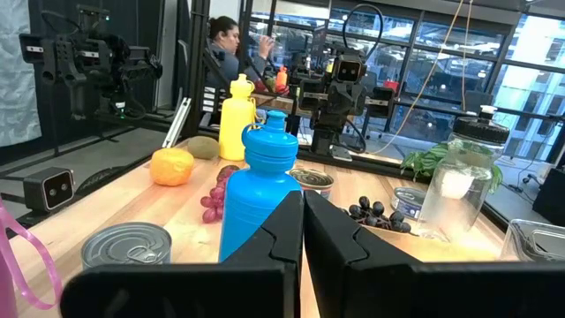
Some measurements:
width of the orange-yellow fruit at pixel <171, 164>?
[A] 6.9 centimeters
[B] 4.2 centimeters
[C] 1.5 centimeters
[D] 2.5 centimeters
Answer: A
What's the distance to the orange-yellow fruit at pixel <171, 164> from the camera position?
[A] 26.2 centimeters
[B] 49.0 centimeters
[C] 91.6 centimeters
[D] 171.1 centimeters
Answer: B
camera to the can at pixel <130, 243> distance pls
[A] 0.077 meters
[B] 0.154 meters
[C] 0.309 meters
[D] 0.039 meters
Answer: C
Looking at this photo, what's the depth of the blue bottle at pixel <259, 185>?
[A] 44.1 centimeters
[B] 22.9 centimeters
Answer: B
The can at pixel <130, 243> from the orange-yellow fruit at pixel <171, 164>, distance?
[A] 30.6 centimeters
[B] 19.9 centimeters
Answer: B
